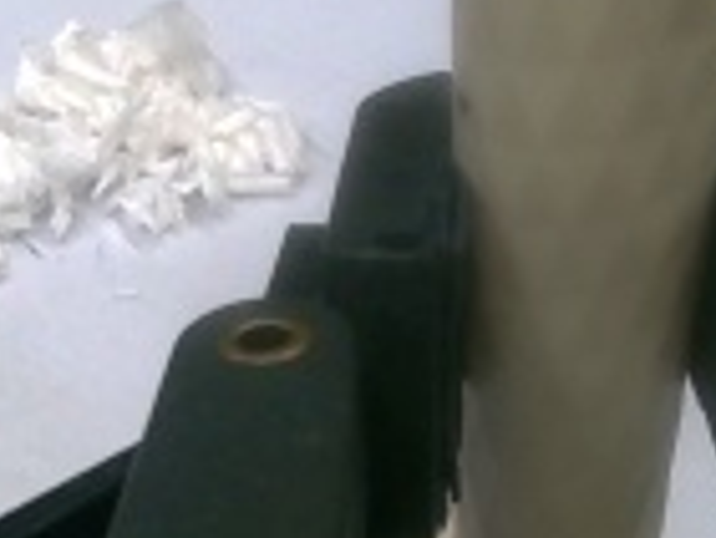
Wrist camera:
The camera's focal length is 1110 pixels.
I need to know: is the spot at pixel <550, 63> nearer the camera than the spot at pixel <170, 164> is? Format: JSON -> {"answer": true}
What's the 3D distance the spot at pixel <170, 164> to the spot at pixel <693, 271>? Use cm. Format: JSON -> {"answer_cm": 29.4}
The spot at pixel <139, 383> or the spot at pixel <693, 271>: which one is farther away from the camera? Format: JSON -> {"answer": "spot at pixel <139, 383>"}
